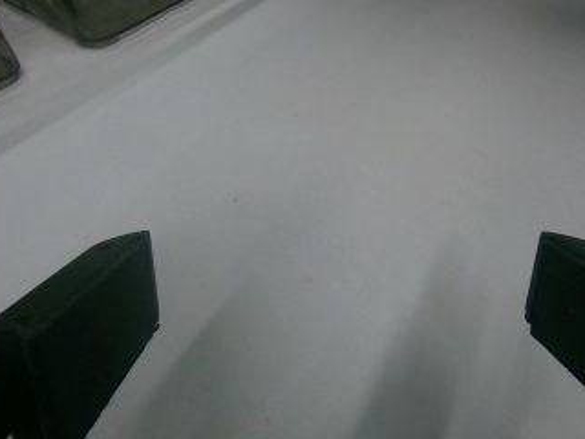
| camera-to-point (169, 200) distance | 14 centimeters |
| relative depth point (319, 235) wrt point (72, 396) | 8 centimeters |
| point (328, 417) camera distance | 11 centimeters |
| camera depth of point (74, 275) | 7 centimeters |
